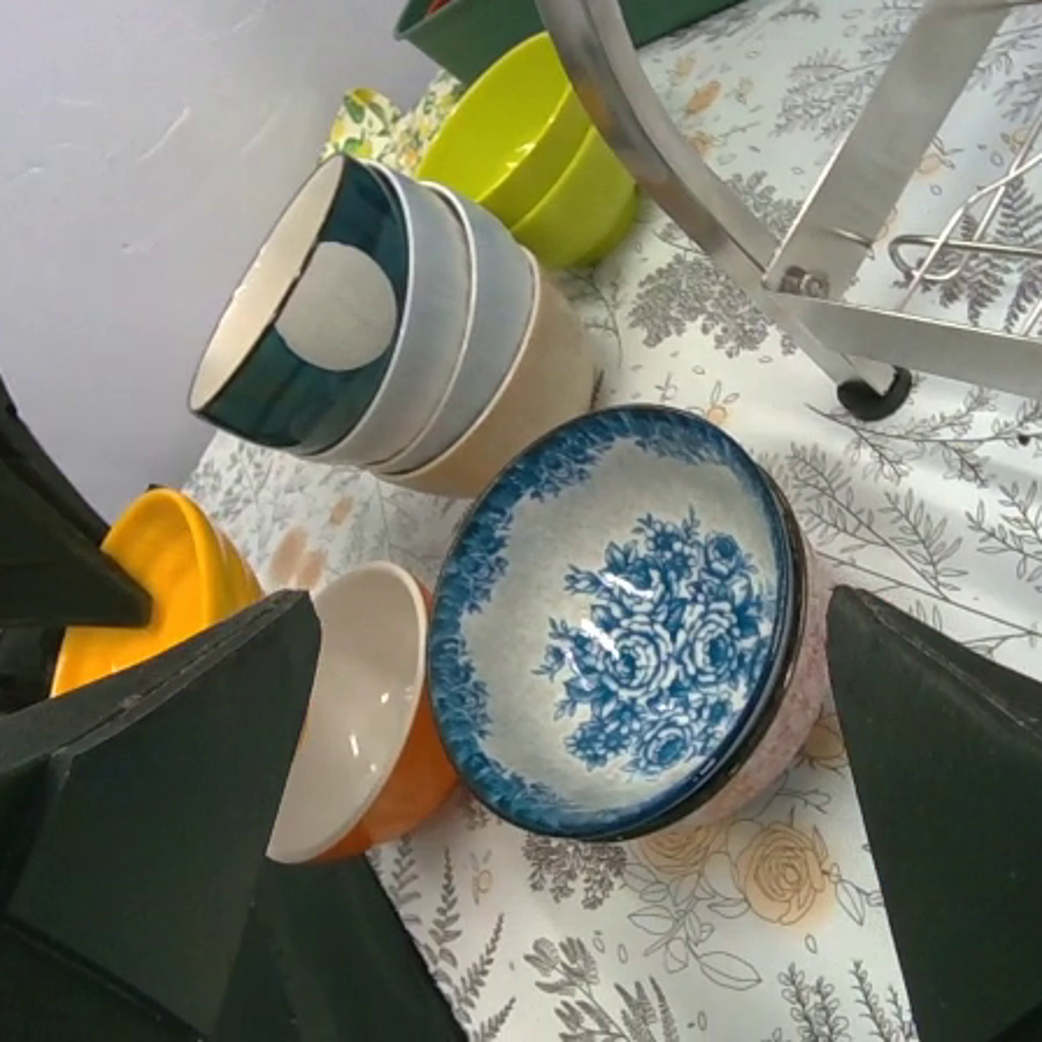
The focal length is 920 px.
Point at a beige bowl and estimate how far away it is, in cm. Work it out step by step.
Location: (547, 384)
Edges: (442, 494), (580, 322)
Apparent span = sqrt((580 - 442)^2 + (494 - 322)^2) = 221 px
True span: about 9.1 cm
Depth = focal length * true span / apparent span = 920 * 9.1 / 221 = 37.9 cm
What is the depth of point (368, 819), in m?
0.309
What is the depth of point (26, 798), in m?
0.071
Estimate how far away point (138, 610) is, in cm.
30.4
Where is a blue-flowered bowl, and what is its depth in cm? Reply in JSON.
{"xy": [610, 633], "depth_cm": 29.4}
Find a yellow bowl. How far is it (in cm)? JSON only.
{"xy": [166, 540], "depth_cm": 29.9}
